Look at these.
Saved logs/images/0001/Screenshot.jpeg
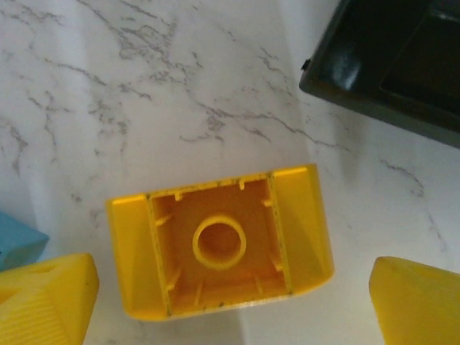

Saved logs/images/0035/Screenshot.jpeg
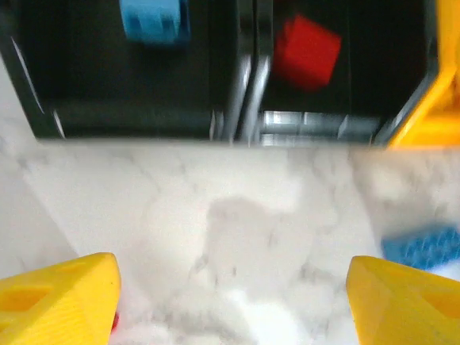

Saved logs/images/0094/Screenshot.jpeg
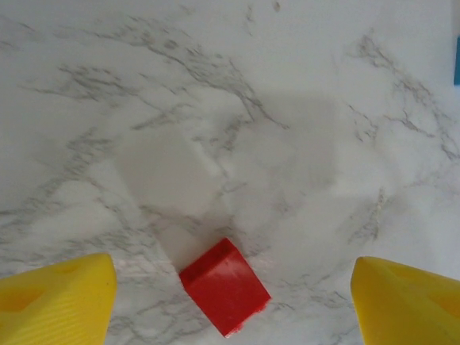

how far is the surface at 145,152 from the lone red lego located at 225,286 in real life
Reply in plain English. Taking depth into account, the lone red lego located at 225,286 and the surface at 145,152 are 7.5 cm apart.
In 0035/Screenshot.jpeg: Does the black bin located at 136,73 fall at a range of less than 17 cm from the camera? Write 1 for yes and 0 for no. 0
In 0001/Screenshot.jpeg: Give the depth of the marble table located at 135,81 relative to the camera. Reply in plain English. The range from the camera to the marble table located at 135,81 is 10.0 cm.
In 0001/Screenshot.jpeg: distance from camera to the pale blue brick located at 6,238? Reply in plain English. The pale blue brick located at 6,238 sits 8.5 cm from the camera.
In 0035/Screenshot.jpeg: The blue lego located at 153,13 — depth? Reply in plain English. The blue lego located at 153,13 sits 17.7 cm from the camera.
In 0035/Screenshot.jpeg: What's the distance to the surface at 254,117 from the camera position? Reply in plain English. The estimated depth of the surface at 254,117 from the camera is 19.4 cm.
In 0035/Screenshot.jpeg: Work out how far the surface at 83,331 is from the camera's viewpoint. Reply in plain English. Seen from the camera, the surface at 83,331 lies at a depth of 7.4 cm.
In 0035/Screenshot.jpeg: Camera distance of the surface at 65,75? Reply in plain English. Measured from the camera, the surface at 65,75 is 20.6 cm away.
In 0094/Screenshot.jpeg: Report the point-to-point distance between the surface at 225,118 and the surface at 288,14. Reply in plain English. The distance from the surface at 225,118 to the surface at 288,14 is 6.2 cm.
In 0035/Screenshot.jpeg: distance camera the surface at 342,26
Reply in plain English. The camera sees the surface at 342,26 at a depth of 26.3 cm.
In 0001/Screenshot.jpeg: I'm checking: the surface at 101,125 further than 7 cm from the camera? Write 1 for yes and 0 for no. 1
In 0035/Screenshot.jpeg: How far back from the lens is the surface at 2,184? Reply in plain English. From the lens, the surface at 2,184 is about 20.4 cm away.
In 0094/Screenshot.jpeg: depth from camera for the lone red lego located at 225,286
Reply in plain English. Looking through the camera, the lone red lego located at 225,286 is about 15.0 cm away.
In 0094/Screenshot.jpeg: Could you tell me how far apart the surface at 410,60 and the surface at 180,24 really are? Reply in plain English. The surface at 410,60 and the surface at 180,24 are 14.2 cm apart.
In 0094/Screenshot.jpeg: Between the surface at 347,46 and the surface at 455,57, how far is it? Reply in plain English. The Euclidean distance from the surface at 455,57 to the surface at 347,46 measures 8.7 cm.
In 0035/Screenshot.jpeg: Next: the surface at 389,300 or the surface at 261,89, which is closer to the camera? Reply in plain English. Between the surface at 389,300 and the surface at 261,89, the one that comes first in depth is the surface at 389,300.
